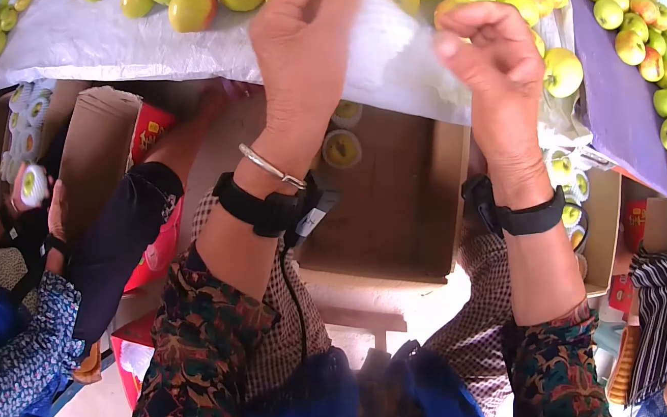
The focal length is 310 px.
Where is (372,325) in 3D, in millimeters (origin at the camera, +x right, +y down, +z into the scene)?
(92, 296, 748)

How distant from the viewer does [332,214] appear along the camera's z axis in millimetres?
758

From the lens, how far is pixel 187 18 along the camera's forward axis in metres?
0.304

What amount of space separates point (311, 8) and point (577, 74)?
0.359 meters

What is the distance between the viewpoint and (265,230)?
0.791 feet

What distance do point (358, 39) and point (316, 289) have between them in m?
0.646

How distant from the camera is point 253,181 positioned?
218mm

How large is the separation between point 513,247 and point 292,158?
0.210m

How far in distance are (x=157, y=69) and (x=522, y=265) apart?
1.624 feet

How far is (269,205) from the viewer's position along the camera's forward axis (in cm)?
23.0

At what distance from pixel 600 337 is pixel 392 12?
108.4 cm

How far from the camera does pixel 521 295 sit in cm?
26.2

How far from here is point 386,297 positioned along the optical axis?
0.753 metres

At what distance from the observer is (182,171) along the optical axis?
0.563m

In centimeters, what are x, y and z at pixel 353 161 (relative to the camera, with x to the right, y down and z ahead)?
(4.4, -10.5, 69.7)

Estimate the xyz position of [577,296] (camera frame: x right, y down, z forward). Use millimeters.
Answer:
(228, 85, 220)

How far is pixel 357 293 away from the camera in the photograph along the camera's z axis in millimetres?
757

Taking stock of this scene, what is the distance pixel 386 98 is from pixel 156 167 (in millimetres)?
468
